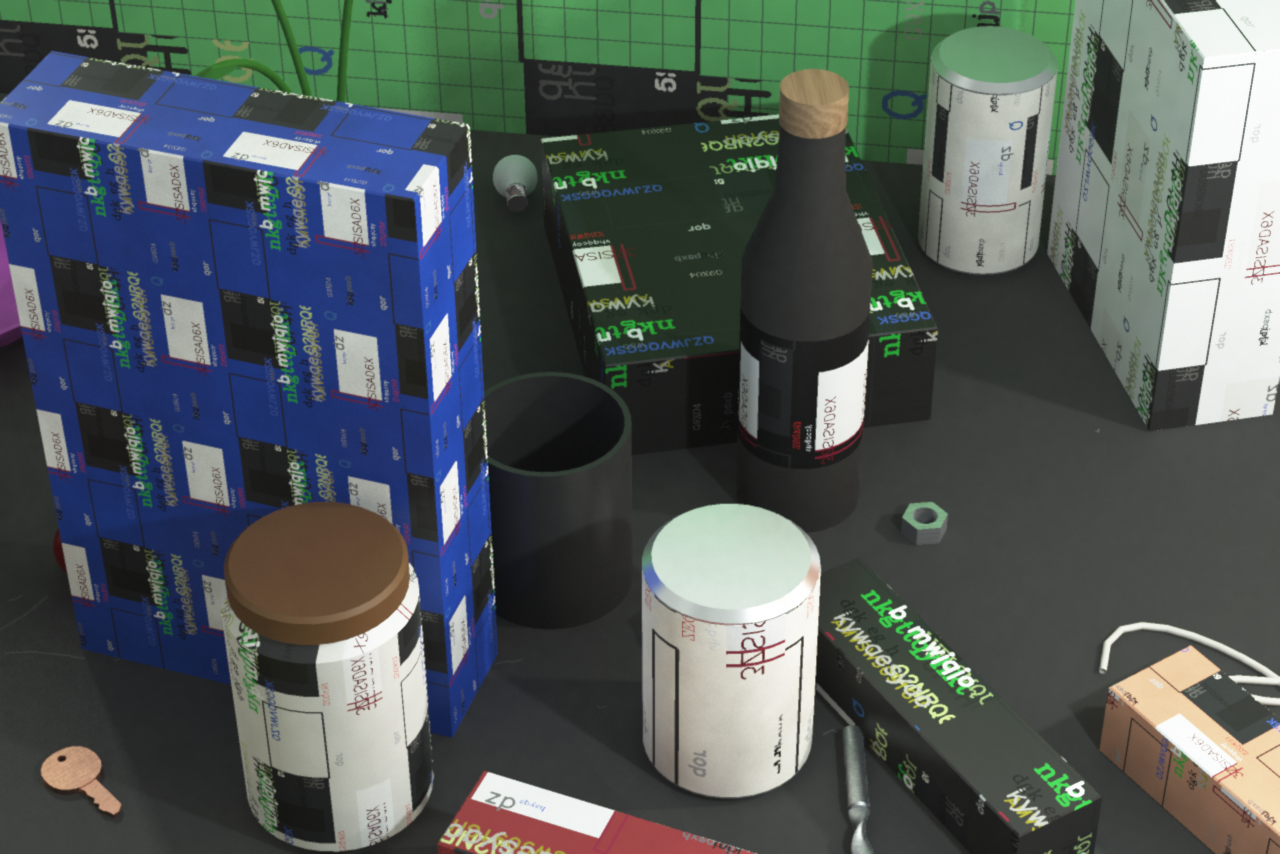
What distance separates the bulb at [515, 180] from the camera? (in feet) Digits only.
5

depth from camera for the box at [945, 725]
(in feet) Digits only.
4

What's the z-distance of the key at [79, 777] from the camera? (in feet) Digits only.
4

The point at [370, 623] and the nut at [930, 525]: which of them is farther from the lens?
nut at [930, 525]

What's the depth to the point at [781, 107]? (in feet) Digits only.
4

